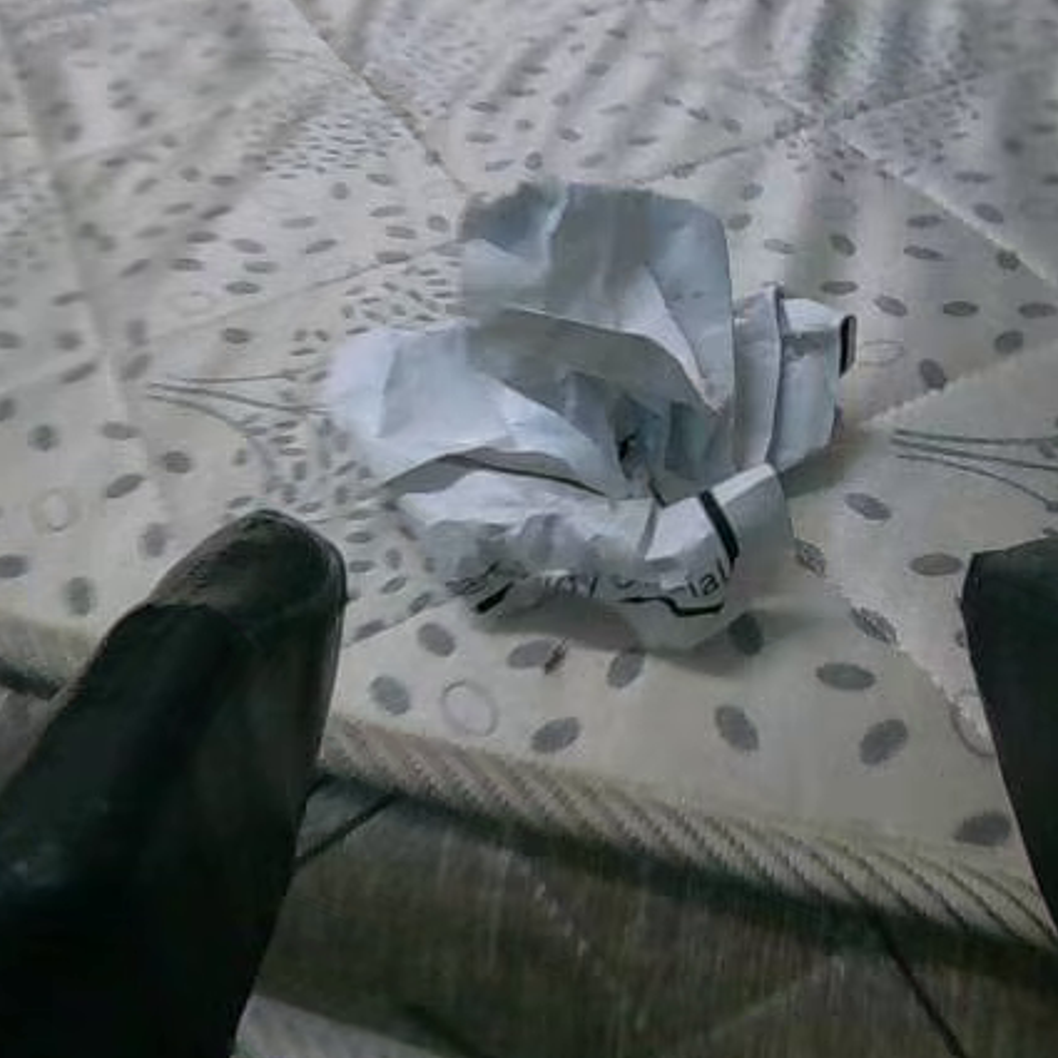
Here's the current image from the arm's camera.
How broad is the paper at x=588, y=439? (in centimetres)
6

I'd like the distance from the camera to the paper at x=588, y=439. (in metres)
0.16

